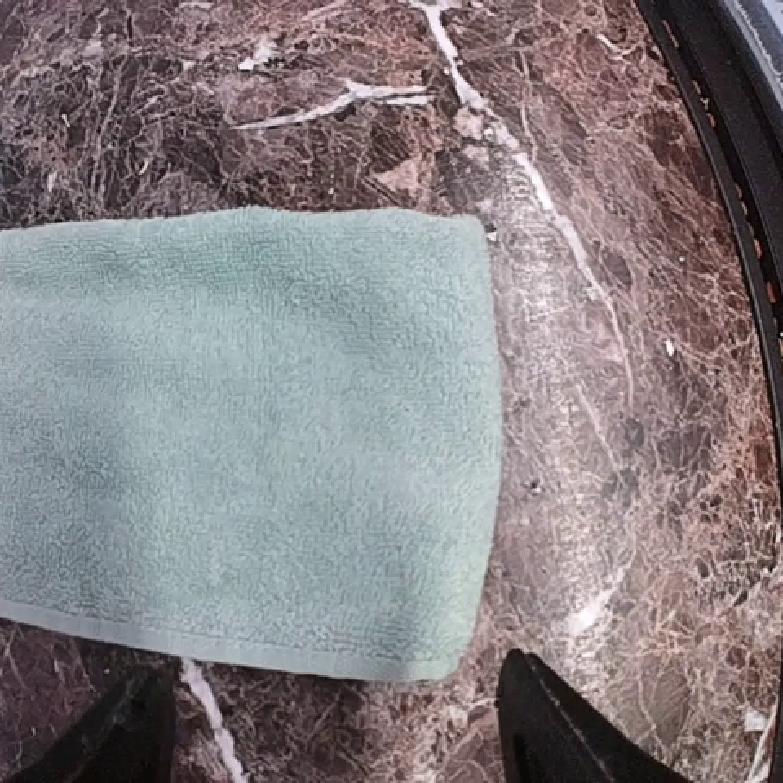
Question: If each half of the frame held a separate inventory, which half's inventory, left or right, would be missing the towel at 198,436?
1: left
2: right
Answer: 2

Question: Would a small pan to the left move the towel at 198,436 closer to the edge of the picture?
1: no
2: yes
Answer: 1

